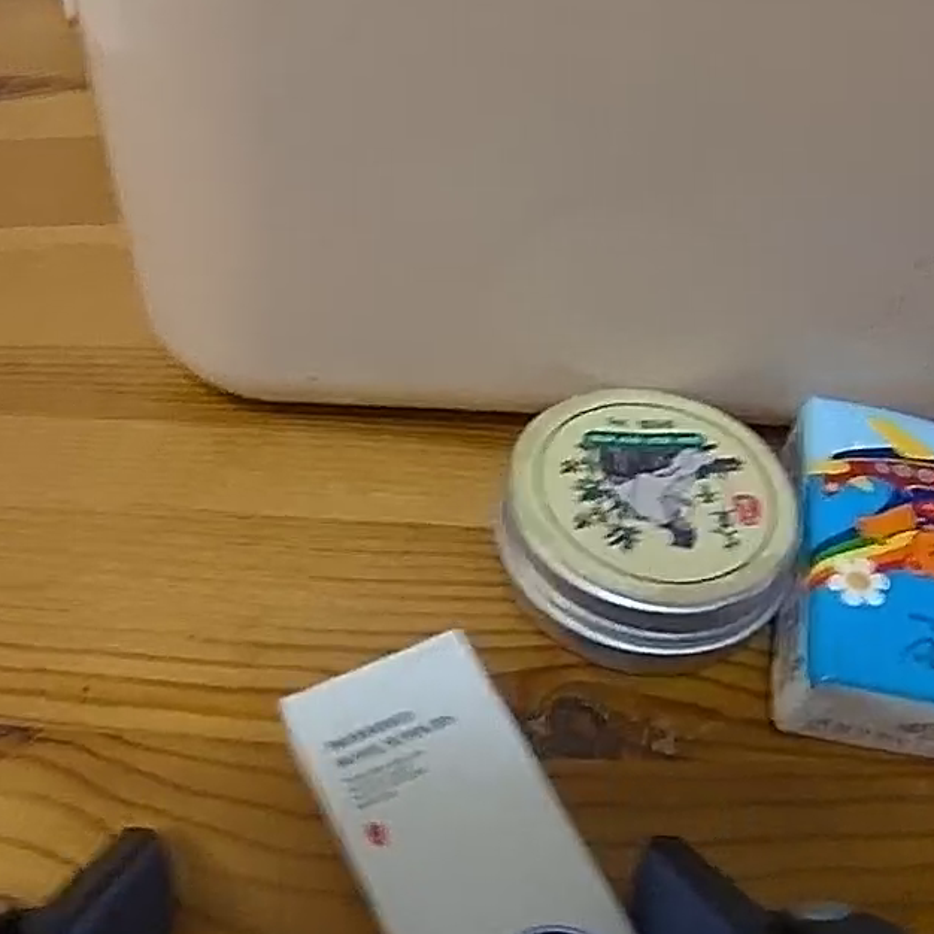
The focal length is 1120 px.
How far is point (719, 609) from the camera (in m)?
0.173
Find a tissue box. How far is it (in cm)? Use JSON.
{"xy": [913, 645], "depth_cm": 16.8}
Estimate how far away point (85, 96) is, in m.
0.314
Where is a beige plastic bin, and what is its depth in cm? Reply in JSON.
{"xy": [524, 52], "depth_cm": 14.5}
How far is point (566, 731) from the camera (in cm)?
18.2
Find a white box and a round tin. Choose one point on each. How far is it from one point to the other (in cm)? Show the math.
White box: pixel (491, 900), depth: about 14.9 cm
Round tin: pixel (648, 516), depth: about 18.4 cm
Difference in the image plane: about 6.2 cm
Depth difference = 18.4 - 14.9 = 3.5 cm
Total distance = sqrt(difference in the image plane^2 + depth difference^2) = sqrt(6.2^2 + 3.5^2) = 7.1 cm
